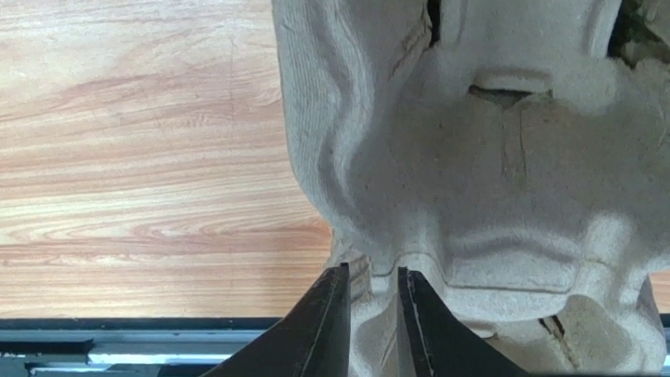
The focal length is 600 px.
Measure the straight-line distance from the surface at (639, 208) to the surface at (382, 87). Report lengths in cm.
7.3 cm.
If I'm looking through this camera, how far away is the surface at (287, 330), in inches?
4.0 in.
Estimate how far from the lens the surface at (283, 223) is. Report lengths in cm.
30.7 cm.
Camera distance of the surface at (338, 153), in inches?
5.1 in.
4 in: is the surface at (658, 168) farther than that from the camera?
Yes.
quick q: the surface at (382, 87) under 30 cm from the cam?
Yes.
